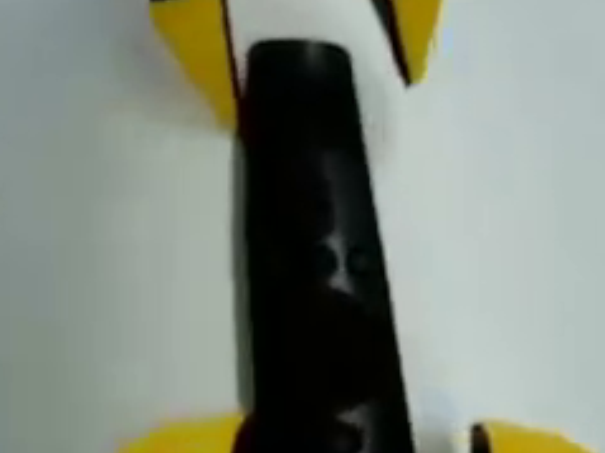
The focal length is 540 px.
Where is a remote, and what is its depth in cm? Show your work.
Position in the image: (322, 272)
Opposite edges: (248, 291), (386, 274)
Apparent size = √((386 - 248)² + (291 - 274)²) = 139 px
True size ≈ 3.7 cm
Distance from the camera = focal length × true size / apparent size = 540 × 3.7 / 139 = 14.4 cm
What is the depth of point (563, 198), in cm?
18.9
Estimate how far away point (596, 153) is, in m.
0.206
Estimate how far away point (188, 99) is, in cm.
18.1
